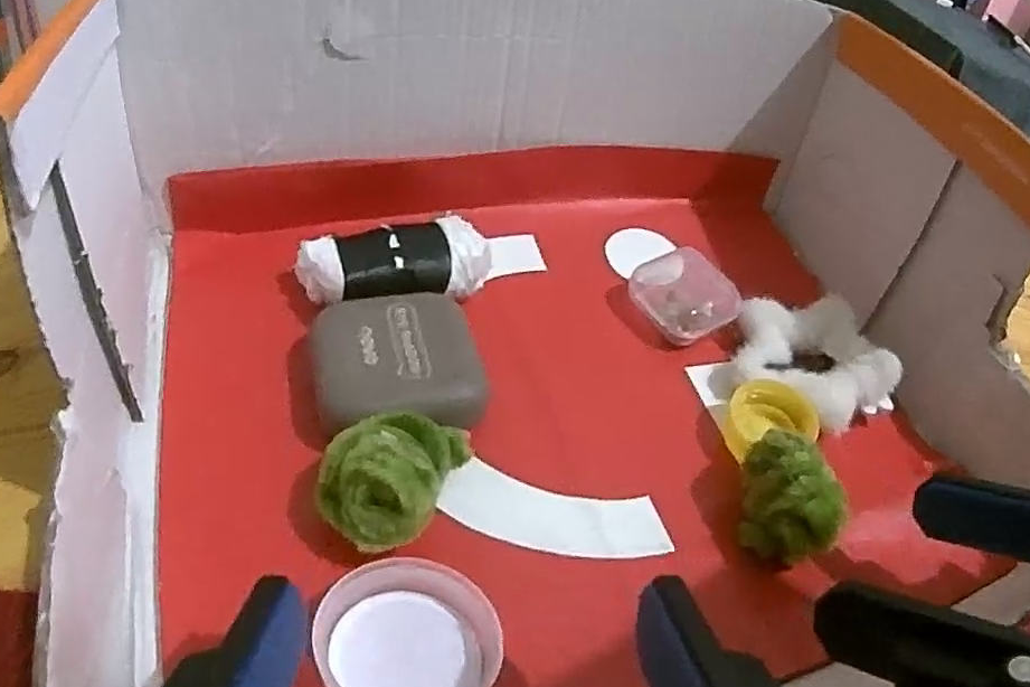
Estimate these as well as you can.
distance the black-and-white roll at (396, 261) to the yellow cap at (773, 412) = 13.0 cm
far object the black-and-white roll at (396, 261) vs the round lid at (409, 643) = The black-and-white roll
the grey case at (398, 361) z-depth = 18.9 cm
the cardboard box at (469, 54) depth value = 22.0 cm
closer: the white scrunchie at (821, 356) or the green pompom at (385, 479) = The green pompom
